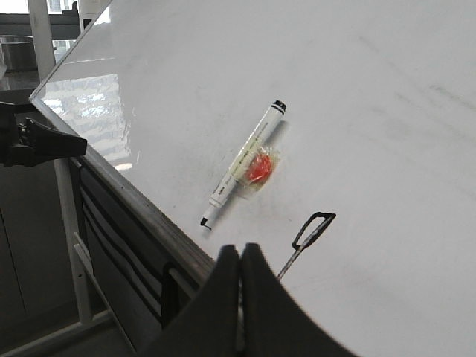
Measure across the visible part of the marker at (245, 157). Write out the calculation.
Real size ≈ 14.3 cm
Opposite edges: (202, 225), (281, 102)
Size in the image = √((281 - 202)² + (225 - 102)²) = 146 px
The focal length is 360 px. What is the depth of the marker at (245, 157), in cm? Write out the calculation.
Distance = focal length · real size / size in the image = 360 · 14.3 / 146 = 35.3 cm
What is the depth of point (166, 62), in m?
0.57
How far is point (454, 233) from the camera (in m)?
0.23
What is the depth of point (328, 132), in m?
0.33
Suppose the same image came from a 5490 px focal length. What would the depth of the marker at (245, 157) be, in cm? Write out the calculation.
Distance = focal length · real size / size in the image = 5490 · 14.3 / 146 = 537.7 cm
